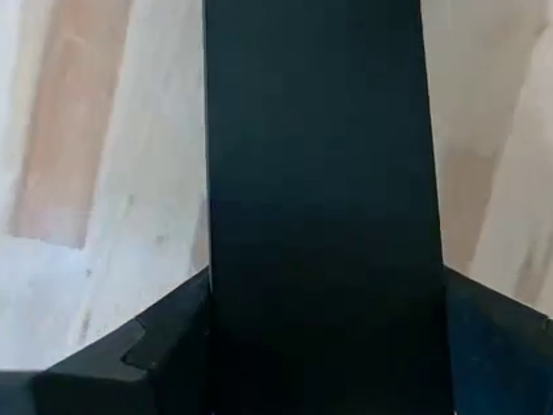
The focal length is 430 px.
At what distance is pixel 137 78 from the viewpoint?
0.175 metres

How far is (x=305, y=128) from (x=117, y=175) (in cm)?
11.6

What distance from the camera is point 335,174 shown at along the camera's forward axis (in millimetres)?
89

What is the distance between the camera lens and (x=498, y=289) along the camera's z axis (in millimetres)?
213

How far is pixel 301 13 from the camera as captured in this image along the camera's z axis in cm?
9.3

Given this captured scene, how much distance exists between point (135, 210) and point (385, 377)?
13.2 cm

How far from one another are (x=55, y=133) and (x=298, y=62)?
0.412ft

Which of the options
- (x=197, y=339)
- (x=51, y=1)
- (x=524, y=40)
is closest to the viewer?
(x=197, y=339)

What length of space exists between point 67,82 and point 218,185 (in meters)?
0.118

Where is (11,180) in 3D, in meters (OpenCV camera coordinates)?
(-0.108, -0.011, 0.175)

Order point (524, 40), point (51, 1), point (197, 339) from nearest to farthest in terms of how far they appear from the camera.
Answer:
point (197, 339) → point (51, 1) → point (524, 40)

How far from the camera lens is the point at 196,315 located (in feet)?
0.242

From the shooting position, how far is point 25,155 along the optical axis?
17.4cm

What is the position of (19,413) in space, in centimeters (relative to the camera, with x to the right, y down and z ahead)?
(-2.1, 1.7, 3.6)

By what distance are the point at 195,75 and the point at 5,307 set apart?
0.128 metres

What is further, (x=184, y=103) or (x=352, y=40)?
(x=184, y=103)

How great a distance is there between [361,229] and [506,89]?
152 millimetres

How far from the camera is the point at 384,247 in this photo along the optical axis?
88 mm

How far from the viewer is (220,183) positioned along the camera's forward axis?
89 mm

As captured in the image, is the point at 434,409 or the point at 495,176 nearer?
the point at 434,409

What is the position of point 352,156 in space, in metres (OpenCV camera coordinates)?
(0.016, -0.011, 0.089)

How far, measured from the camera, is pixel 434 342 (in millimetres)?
86
